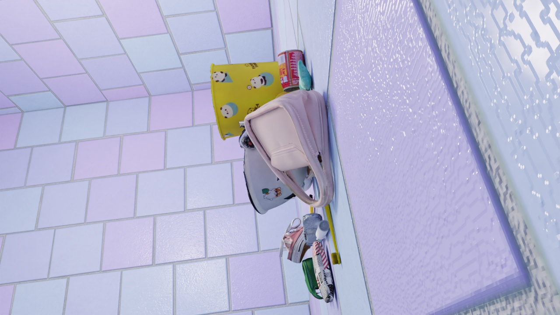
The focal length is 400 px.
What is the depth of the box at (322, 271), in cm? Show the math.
Opposite edges: (315, 241), (330, 301)
Actual size across the line of sight ≈ 16.0 cm
Apparent size = √((330 − 315)² + (301 − 241)²) = 62 px
Distance = focal length × actual size ÷ apparent size = 400 × 16.0 ÷ 62 = 103.2 cm
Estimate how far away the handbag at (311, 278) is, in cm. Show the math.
Opposite edges: (307, 258), (318, 299)
Actual size across the line of sight ≈ 12.2 cm
Apparent size = √((318 − 307)² + (299 − 258)²) = 42 px
Distance = focal length × actual size ÷ apparent size = 400 × 12.2 ÷ 42 = 116.2 cm
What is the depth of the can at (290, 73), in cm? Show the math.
Opposite edges: (289, 50), (295, 90)
Actual size across the line of sight ≈ 10.4 cm
Apparent size = √((295 − 289)² + (90 − 50)²) = 40 px
Distance = focal length × actual size ÷ apparent size = 400 × 10.4 ÷ 40 = 104.0 cm
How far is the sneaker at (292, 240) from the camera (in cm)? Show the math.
Opposite edges: (296, 217), (296, 263)
Actual size across the line of sight ≈ 14.1 cm
Apparent size = 263 − 217 = 46 px
Distance = focal length × actual size ÷ apparent size = 400 × 14.1 ÷ 46 = 122.6 cm
